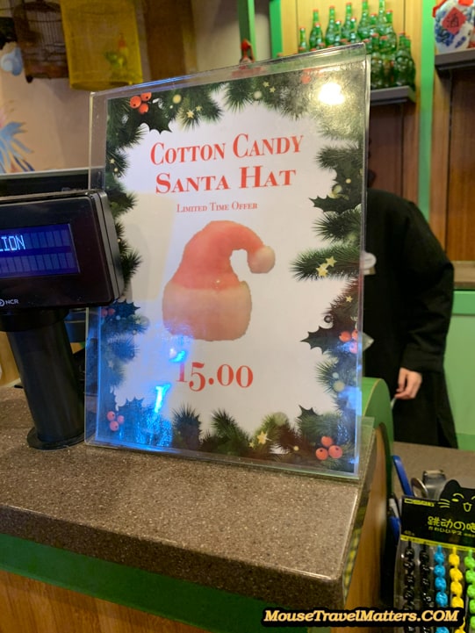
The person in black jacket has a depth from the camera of 7.4 ft.
